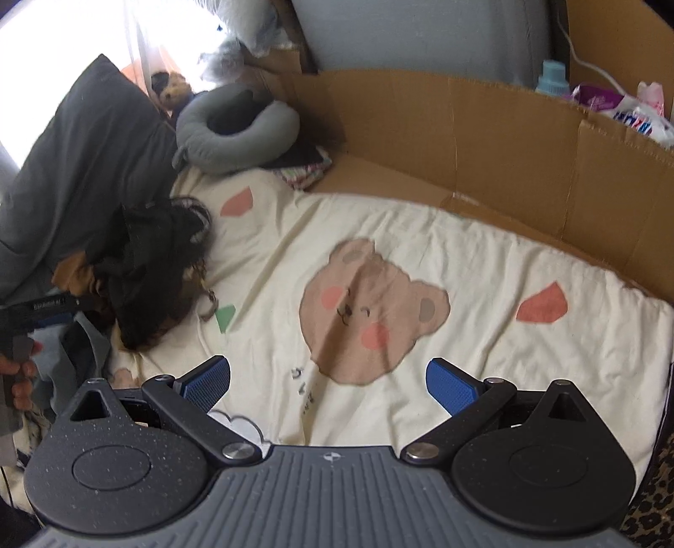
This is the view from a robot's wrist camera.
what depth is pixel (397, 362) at 14 inches
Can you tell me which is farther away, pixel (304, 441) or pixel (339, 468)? Pixel (304, 441)
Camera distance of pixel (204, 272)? 22 inches
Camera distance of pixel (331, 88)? 22 inches
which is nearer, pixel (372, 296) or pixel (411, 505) Pixel (411, 505)
